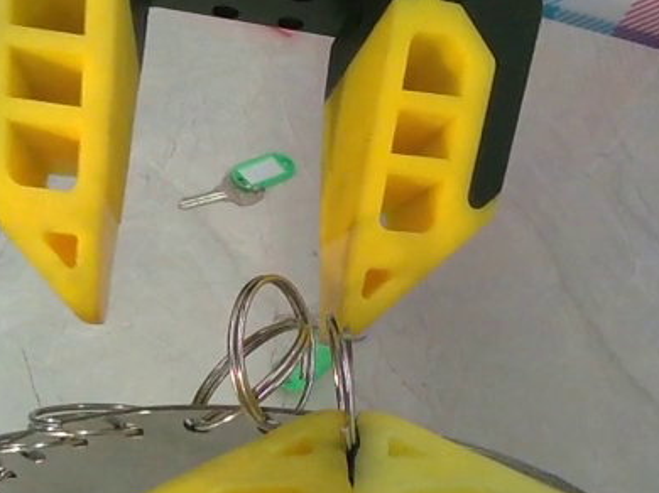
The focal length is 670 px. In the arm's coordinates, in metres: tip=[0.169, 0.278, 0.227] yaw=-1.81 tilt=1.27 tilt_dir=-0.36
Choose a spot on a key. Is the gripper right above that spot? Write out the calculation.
Key: at (228, 191)
Where the gripper would land: below the image
Gap right in the image ≈ 0.003 m
Gap up in the image ≈ 0.255 m
Image right, in the arm's axes = (cos(yaw), sin(yaw)) = (cos(-1.81), sin(-1.81)) = (-0.237, -0.972)
Image up, in the arm's axes = (-sin(yaw), cos(yaw)) = (0.972, -0.237)
Move = gap right · image right + gap up · image up = 0.003 · (-0.237, -0.972) + 0.255 · (0.972, -0.237) = (0.247, -0.063) m
Goal = tip + move = (0.169, 0.278) + (0.247, -0.063) = (0.416, 0.215) m
Distance to move = √(0.247² + (-0.063)²) = 0.255 m
Lined up (within 0.02 m)? 0.255 ≥ 0.02, so no
